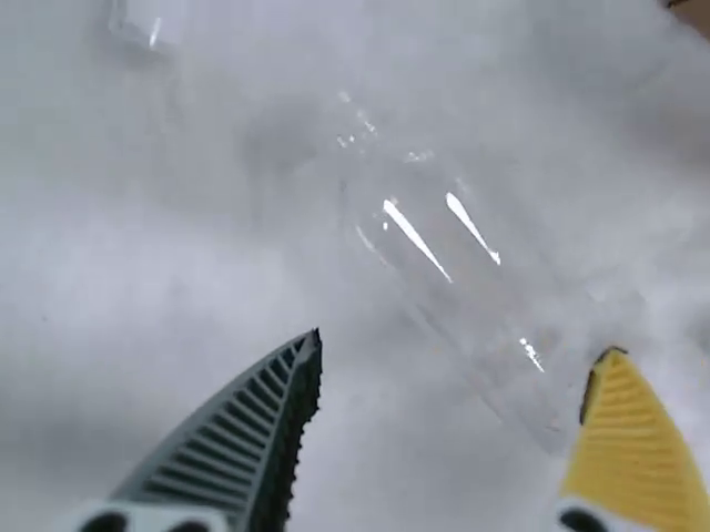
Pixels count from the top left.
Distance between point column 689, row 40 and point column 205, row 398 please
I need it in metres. around 0.187m
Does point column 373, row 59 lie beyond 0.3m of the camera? no
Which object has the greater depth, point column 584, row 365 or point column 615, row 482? point column 584, row 365
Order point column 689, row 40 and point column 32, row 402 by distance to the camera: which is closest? point column 689, row 40
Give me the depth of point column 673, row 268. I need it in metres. around 0.161m
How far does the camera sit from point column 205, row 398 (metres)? around 0.170m
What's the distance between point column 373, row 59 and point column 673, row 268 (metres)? around 0.116m
